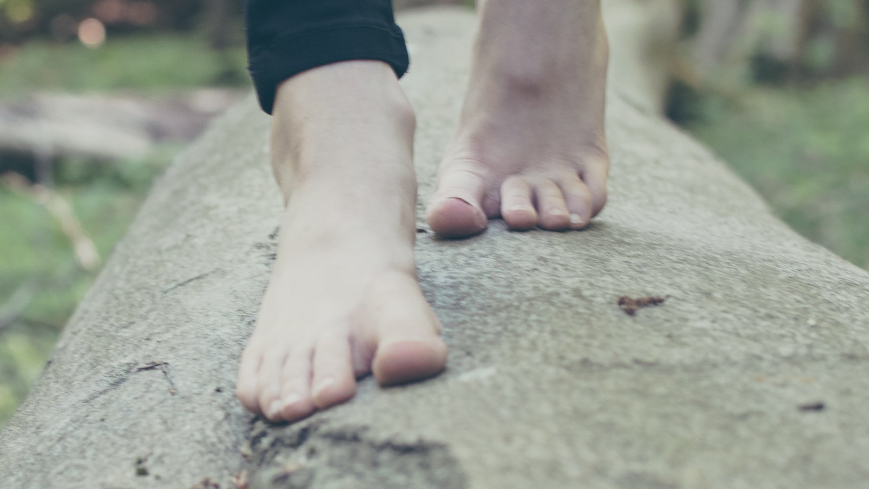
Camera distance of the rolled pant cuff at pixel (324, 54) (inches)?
33 in.
